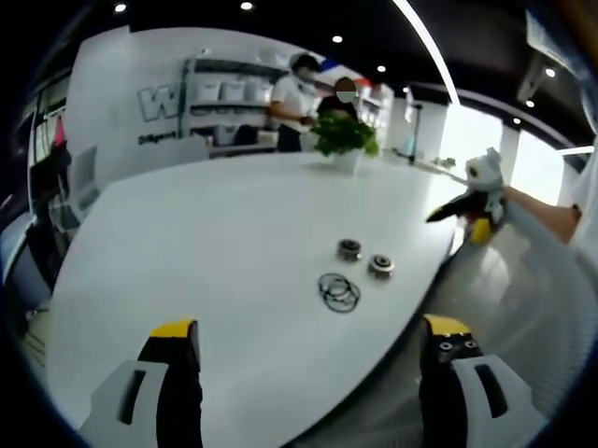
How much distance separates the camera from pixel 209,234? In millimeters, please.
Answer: 344 millimeters.
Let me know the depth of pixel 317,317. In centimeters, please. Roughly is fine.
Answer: 21 centimeters.
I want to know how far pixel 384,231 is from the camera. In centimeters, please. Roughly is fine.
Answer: 42 centimeters.
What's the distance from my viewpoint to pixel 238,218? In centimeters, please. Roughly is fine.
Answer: 41 centimeters.
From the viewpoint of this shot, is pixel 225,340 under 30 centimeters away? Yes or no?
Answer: Yes.
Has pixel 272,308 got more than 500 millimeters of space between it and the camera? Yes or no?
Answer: No.
